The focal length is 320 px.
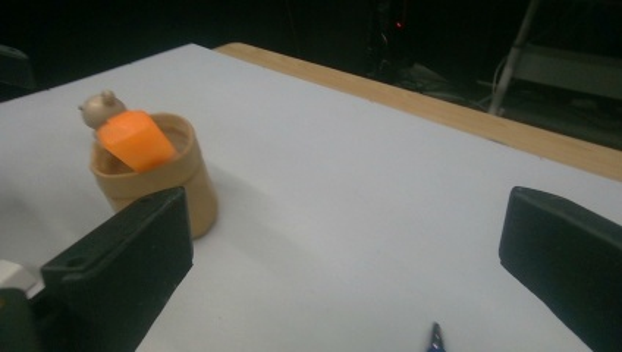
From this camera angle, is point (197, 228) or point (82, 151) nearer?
point (197, 228)

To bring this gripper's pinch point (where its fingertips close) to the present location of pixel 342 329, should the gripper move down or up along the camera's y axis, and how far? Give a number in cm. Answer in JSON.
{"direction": "down", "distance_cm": 8.7}

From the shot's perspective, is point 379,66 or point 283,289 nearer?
point 283,289

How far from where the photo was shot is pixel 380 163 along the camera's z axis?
319 millimetres

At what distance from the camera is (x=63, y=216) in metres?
0.272

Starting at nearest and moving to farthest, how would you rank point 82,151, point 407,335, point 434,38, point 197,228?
point 407,335, point 197,228, point 82,151, point 434,38

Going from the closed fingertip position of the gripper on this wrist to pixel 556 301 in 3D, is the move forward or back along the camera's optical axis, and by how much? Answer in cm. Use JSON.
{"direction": "back", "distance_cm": 3.9}

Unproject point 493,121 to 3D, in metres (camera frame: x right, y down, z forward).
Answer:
(0.236, -0.071, 0.410)

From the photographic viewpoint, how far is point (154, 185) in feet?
0.650

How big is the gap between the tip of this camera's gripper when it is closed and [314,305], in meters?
0.121

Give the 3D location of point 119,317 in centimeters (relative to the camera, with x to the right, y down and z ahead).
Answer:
(-3.6, 2.6, 5.9)

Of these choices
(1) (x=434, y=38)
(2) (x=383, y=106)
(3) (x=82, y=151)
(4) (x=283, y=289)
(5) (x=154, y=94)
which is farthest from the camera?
(1) (x=434, y=38)

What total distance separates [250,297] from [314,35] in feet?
4.829

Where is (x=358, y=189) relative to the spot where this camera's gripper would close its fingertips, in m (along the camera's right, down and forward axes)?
(0.034, 0.006, 0.177)

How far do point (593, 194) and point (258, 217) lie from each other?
0.293 metres

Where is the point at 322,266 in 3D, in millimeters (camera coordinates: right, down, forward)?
(8, 65, 229)

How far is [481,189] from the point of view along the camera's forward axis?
0.938 ft

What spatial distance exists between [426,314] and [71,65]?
1166mm

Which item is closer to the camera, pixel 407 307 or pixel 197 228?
pixel 407 307

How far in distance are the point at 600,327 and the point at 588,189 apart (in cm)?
29.0

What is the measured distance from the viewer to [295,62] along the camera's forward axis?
1.919 ft

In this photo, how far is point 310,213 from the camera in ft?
0.881

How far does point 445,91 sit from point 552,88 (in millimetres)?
594

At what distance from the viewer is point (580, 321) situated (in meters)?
0.068

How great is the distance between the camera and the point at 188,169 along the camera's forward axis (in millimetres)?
211

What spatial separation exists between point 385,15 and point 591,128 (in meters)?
1.200

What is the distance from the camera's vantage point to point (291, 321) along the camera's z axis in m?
0.197
